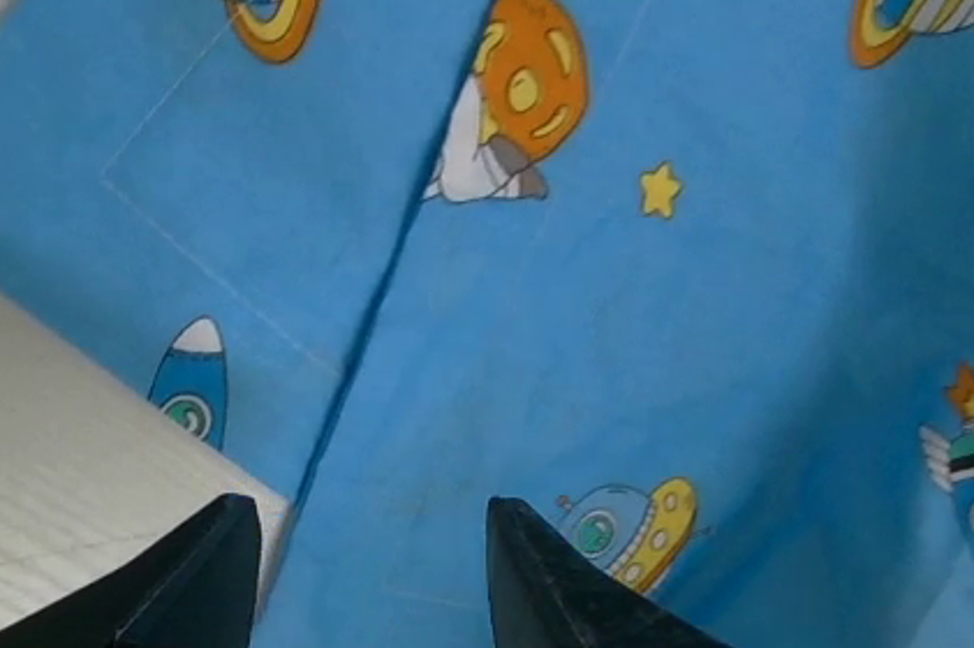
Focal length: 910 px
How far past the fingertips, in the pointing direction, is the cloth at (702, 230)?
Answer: Approximately 8.8 centimeters
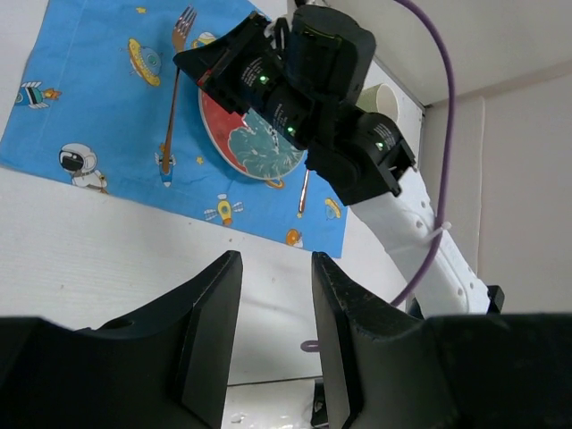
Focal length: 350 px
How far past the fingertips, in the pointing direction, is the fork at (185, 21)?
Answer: Approximately 41.8 centimeters
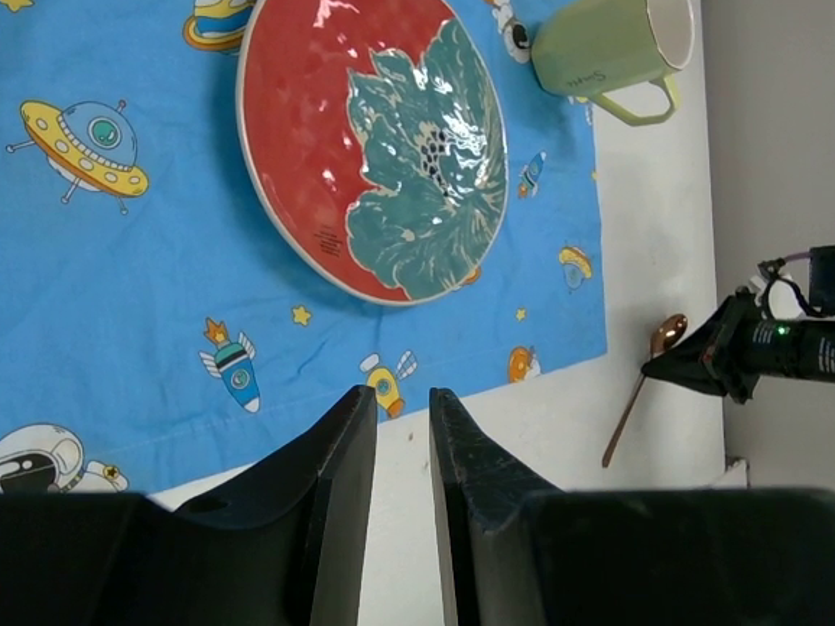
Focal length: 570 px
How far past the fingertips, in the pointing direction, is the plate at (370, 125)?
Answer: Approximately 25.0 centimeters
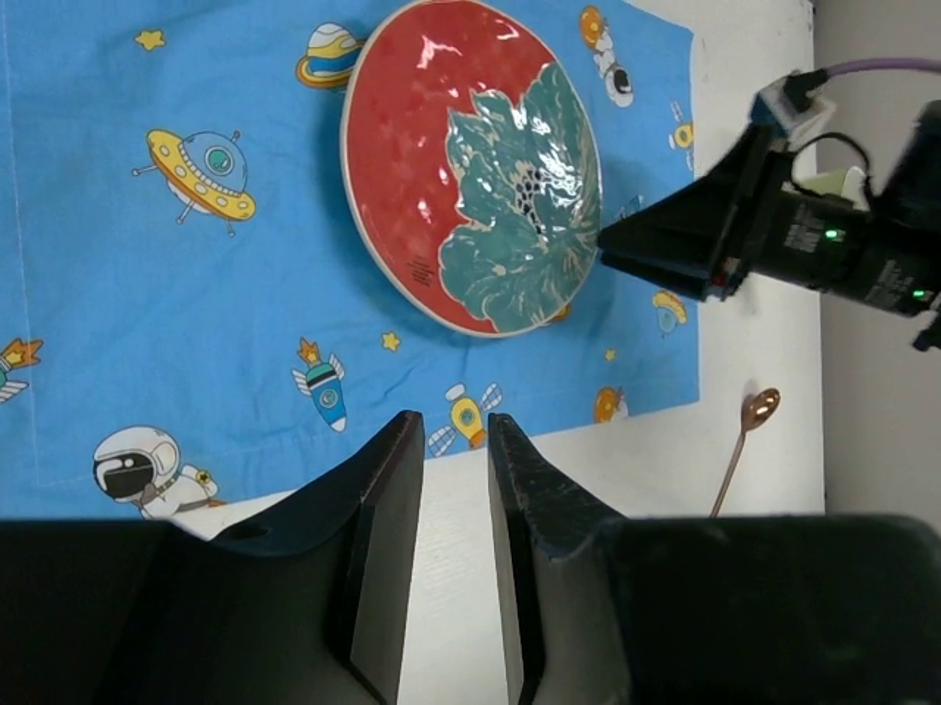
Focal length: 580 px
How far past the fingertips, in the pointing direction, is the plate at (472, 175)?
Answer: Approximately 25.4 centimeters
